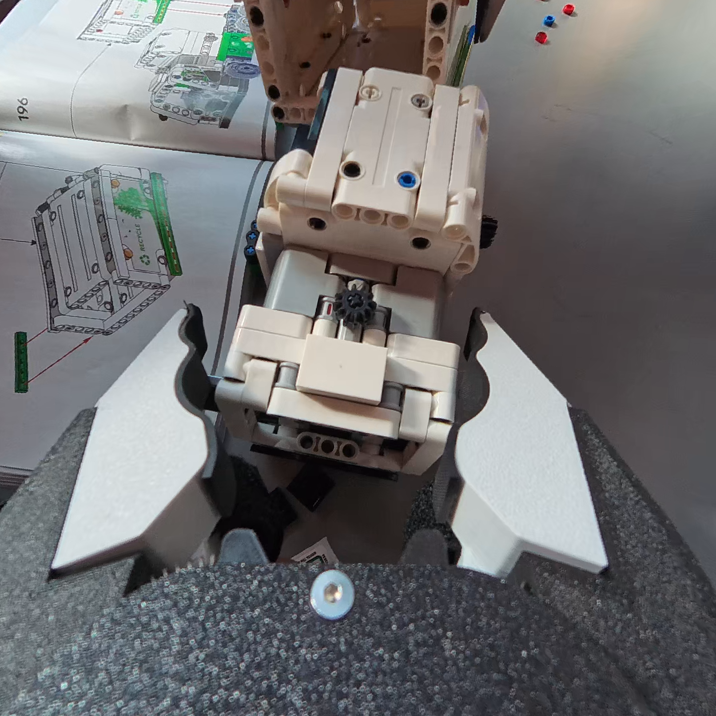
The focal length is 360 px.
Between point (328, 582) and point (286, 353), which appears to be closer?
point (328, 582)

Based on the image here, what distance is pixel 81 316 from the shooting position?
0.569ft

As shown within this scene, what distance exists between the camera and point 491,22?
0.476ft

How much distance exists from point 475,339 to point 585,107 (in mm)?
254

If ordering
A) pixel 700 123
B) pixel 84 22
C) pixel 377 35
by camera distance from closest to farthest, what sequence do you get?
pixel 377 35, pixel 84 22, pixel 700 123

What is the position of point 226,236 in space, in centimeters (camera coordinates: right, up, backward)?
(-7.2, 6.7, -18.9)

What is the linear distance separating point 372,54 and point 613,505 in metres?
0.19

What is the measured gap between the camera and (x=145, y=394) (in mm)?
87

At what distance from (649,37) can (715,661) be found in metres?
0.42

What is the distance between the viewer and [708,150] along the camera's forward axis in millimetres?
257

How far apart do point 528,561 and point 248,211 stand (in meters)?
0.20

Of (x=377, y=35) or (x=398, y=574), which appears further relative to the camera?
(x=377, y=35)

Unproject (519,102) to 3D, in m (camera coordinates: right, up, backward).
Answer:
(0.114, 0.183, -0.256)

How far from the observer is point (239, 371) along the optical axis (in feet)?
0.35

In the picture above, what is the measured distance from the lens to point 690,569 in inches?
2.40

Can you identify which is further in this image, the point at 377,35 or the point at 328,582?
the point at 377,35

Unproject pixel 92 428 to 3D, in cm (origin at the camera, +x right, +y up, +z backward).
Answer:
(-6.0, -1.6, -7.7)

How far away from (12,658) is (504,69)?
369 mm

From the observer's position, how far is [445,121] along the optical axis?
11.1 centimetres

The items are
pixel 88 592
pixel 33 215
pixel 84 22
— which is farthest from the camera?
pixel 84 22

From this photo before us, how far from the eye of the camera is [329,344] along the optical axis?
103 mm

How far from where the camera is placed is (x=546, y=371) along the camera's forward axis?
7.71 inches

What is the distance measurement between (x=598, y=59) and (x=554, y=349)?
24.9 centimetres
